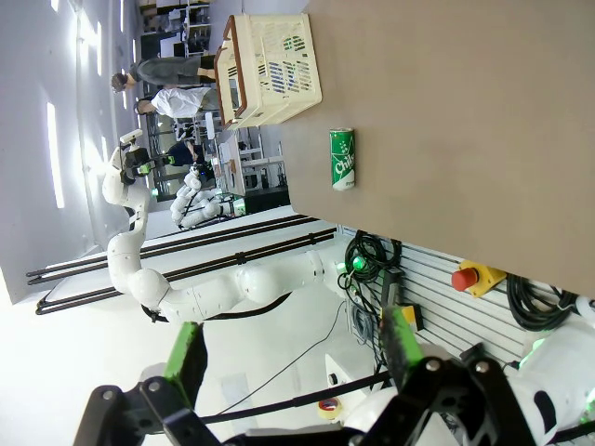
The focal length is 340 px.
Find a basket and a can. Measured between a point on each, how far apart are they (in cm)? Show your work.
Basket: at (265, 60), depth ≈ 73.3 cm
Can: at (341, 137), depth ≈ 69.4 cm
Gap in the image plane ≈ 26.9 cm
Depth gap = 73.3 − 69.4 = 3.9 cm
Total distance = √(gap in the image plane² + depth gap²) = √(26.9² + 3.9²) = 27.2 cm
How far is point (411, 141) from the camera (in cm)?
53.5
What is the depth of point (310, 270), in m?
1.032
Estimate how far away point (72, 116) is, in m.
3.413
